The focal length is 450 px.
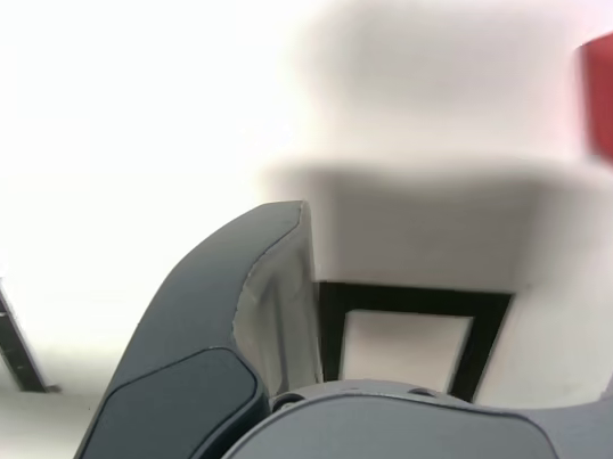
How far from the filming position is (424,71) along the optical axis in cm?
16.3

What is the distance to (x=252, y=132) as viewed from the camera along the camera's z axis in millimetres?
180

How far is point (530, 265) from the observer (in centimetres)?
20.4

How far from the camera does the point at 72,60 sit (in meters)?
0.170

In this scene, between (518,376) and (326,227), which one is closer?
(326,227)

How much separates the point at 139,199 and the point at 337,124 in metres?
0.095

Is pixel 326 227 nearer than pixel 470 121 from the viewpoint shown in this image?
No

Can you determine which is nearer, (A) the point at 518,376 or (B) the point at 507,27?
(B) the point at 507,27

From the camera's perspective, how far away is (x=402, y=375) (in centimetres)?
25.0

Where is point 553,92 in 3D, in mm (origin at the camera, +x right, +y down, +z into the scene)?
(90, -50, 163)

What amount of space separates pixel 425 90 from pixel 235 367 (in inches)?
5.24

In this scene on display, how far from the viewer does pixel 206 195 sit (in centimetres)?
19.7

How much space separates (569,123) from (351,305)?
0.405 feet

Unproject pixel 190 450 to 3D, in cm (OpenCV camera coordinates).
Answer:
(-1.6, 3.0, 6.0)

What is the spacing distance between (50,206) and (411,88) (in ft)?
0.551

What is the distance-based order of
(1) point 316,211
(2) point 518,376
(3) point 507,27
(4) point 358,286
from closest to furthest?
(3) point 507,27
(1) point 316,211
(4) point 358,286
(2) point 518,376

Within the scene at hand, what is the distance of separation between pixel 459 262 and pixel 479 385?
0.090 m

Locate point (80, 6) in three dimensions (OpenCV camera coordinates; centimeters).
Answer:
(-8.0, -7.9, 16.0)

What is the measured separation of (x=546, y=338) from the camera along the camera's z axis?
0.228 metres

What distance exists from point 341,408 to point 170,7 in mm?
151

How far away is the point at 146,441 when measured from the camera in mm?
62

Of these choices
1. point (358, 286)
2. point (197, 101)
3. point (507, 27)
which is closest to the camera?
point (507, 27)

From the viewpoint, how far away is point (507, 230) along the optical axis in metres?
0.195
